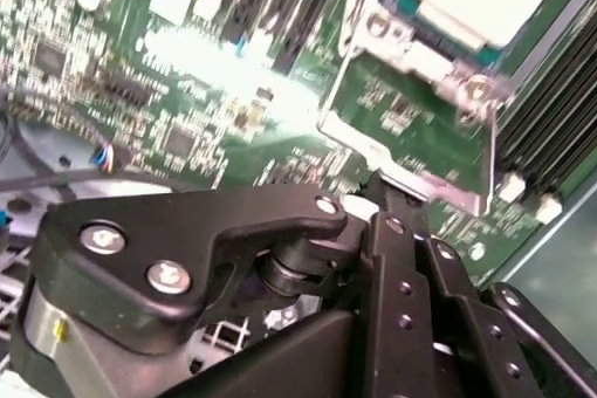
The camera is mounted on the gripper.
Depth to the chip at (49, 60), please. 0.19 meters
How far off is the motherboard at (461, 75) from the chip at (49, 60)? 0.17 meters
